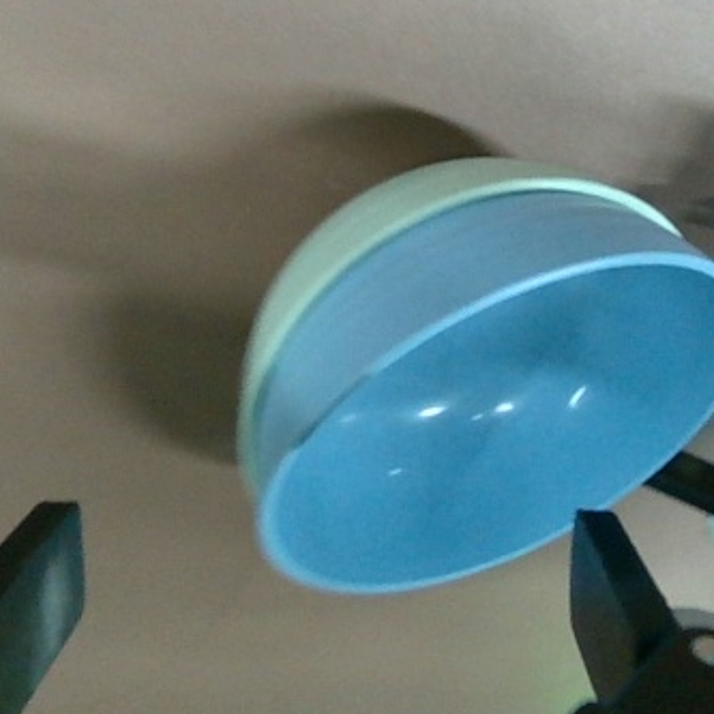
Approach-axis distance from fingertips to the green bowl near column 352, row 251, please.
1. 6.8 centimeters
2. 3.4 centimeters
-> 2.
how much up/down does the arm need to go, in the gripper's own frame, to face the green bowl near column 352, row 251 straight on
1. up 5.6 centimeters
2. down 5.6 centimeters
-> 1.
Determine the left-right offset of the green bowl near column 352, row 251 from the fingertips.
-> right 0.4 centimeters
